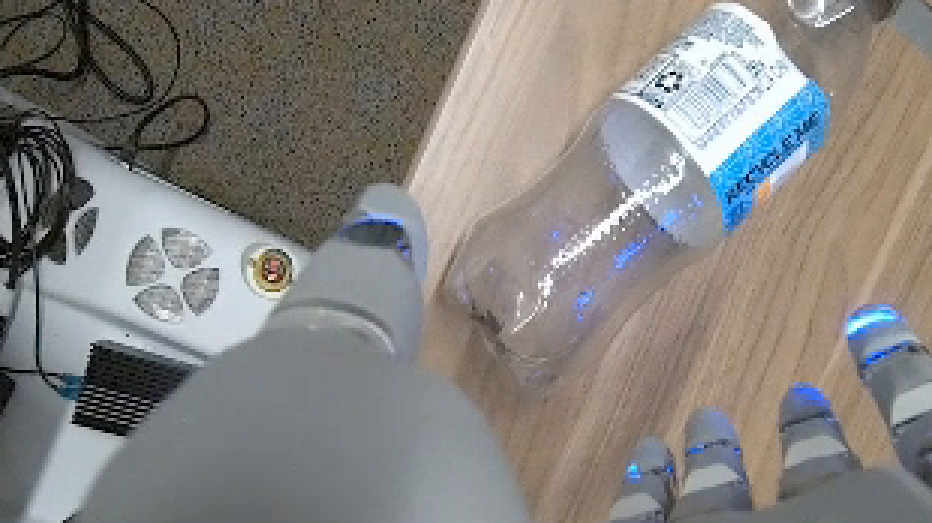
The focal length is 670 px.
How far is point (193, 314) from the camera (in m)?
0.763
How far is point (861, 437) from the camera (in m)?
0.336
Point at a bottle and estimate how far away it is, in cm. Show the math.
Pixel: (695, 139)
Endpoints: (637, 72), (757, 203)
Size in pixels = sqrt((757 - 637)^2 + (203 - 72)^2) = 178 px
True size: about 6.1 cm
Distance from the camera = focal length * true size / size in pixels = 670 * 6.1 / 178 = 23.0 cm
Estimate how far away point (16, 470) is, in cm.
77.8
